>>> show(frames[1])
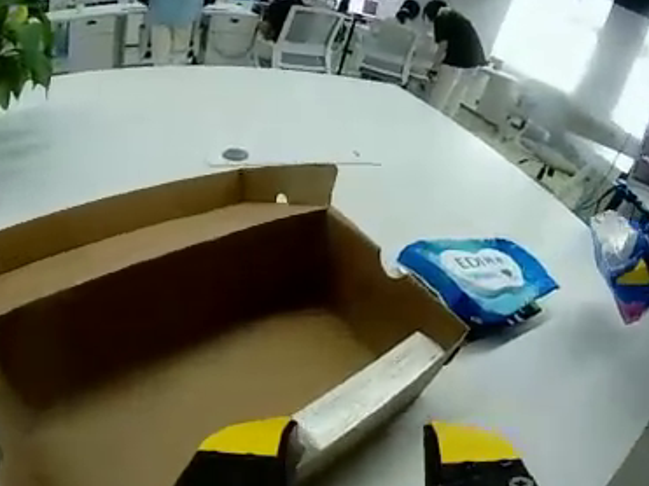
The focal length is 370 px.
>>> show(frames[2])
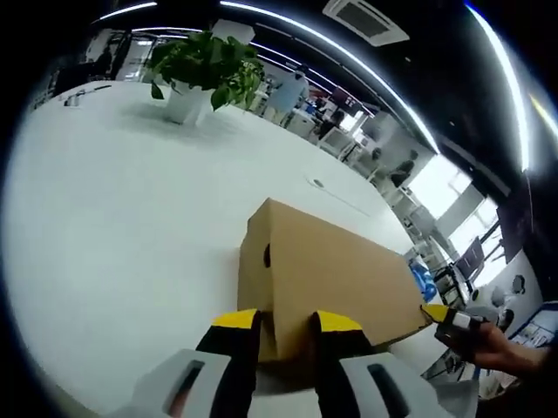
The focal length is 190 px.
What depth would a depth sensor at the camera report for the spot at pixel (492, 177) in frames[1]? Measured from the camera, the spot at pixel (492, 177) in frames[1] is 28.2 in away.
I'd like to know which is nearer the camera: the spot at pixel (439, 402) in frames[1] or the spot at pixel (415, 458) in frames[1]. The nearer to the camera, of the spot at pixel (439, 402) in frames[1] and the spot at pixel (415, 458) in frames[1], is the spot at pixel (415, 458) in frames[1].
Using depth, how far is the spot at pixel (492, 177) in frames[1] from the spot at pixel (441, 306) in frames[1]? The spot at pixel (492, 177) in frames[1] and the spot at pixel (441, 306) in frames[1] are 22.6 in apart.
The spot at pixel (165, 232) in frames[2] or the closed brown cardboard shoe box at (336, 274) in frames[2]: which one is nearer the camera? Of the closed brown cardboard shoe box at (336, 274) in frames[2] and the spot at pixel (165, 232) in frames[2], the one nearer the lens is the closed brown cardboard shoe box at (336, 274) in frames[2].
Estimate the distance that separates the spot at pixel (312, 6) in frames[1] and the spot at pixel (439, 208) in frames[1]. The actual distance between the spot at pixel (312, 6) in frames[1] and the spot at pixel (439, 208) in frames[1] is close to 95.3 in.
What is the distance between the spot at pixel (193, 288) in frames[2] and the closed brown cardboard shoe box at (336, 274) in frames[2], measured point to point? The distance of the spot at pixel (193, 288) in frames[2] from the closed brown cardboard shoe box at (336, 274) in frames[2] is about 5.8 in.
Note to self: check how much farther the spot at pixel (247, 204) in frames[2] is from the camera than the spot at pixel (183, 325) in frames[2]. Measured from the camera, the spot at pixel (247, 204) in frames[2] sits behind the spot at pixel (183, 325) in frames[2] by 7.1 in.
